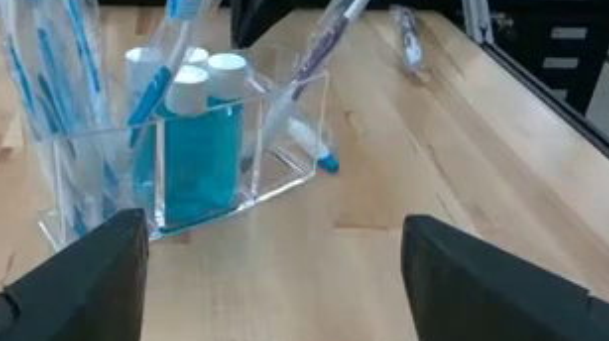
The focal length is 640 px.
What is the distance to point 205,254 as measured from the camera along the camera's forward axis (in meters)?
0.38

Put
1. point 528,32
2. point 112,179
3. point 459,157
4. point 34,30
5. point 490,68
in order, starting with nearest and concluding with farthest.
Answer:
point 34,30 → point 112,179 → point 459,157 → point 490,68 → point 528,32

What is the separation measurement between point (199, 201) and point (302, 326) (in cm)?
10.2

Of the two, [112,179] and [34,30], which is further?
[112,179]

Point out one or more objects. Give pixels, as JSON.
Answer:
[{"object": "clear holder", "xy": [171, 161]}]

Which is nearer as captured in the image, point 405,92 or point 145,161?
point 145,161

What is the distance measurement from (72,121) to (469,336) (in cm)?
27.7

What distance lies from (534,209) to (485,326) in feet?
1.30

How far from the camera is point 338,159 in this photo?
48.2cm

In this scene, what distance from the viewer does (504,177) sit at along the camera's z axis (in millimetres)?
490

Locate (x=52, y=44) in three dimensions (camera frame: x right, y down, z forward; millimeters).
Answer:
(-120, -60, 290)

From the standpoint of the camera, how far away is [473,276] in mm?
87

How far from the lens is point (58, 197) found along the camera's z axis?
34.3 centimetres

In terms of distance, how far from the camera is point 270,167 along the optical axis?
0.46 metres

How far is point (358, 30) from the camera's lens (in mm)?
699

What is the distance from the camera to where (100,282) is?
3.05 inches

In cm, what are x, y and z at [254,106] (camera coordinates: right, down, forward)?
(-3.3, -4.2, 41.4)

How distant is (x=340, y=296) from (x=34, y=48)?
0.677 ft
